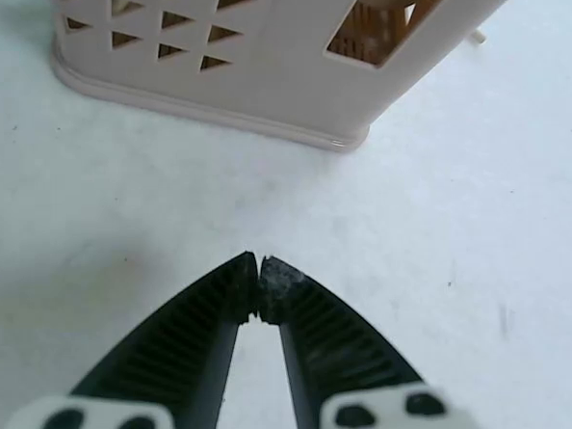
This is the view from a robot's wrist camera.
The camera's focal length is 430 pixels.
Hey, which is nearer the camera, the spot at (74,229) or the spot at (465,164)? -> spot at (74,229)
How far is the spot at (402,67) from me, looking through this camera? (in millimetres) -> 161
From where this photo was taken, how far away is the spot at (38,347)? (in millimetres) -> 149
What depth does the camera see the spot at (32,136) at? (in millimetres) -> 177
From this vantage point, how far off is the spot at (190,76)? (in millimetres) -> 176
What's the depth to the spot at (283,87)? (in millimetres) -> 178
